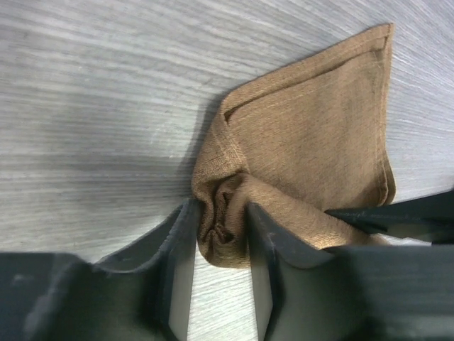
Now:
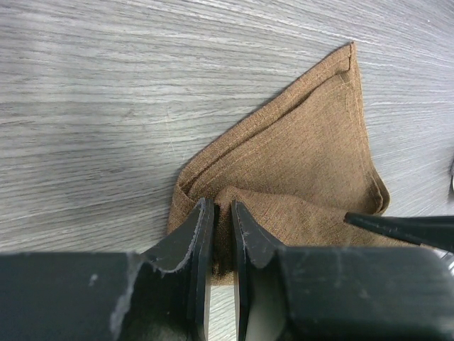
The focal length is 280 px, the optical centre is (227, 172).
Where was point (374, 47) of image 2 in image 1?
[408, 68]
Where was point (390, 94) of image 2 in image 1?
[413, 114]
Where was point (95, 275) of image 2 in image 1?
on the gripper
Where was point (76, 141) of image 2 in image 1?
[164, 96]
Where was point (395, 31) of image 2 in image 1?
[429, 57]
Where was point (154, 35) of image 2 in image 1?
[242, 17]
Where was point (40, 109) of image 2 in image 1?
[144, 62]
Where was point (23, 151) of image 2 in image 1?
[123, 96]
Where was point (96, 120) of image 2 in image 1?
[182, 82]
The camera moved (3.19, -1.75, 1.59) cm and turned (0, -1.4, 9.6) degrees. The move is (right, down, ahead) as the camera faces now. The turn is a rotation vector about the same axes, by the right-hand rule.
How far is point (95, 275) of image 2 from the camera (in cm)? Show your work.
Same point in image 1: it moves with the camera, so can't triangulate
Estimated depth ≈ 3.2 cm
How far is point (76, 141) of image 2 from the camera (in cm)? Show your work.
Same point in image 1: (164, 96)
Lens distortion: small
With the camera's turn undone = (164, 96) rotated by (0, 1.4, -9.6) degrees = (159, 107)
Shift in x = 159 - 76 = 83 px
Pixels from centre = 159 - 227 = -68 px
Depth = (focal length · move right - pixels from centre · move ahead) / shift = (280 · 3.19 - (-68) · 1.59) / 83 = (893.2 - (-108.12)) / 83 = 1001.32 / 83 = 12.1 cm
